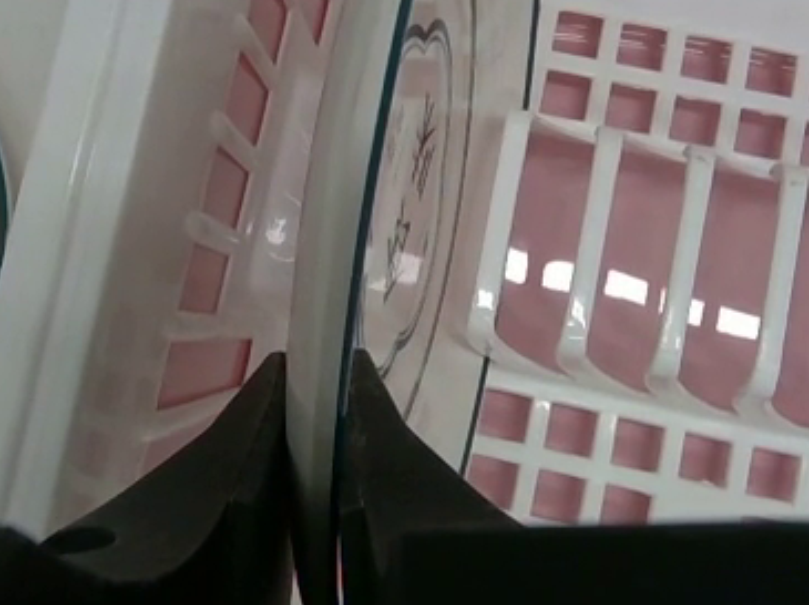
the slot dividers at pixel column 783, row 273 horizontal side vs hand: Right.
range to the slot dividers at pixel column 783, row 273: 25.9 centimetres.
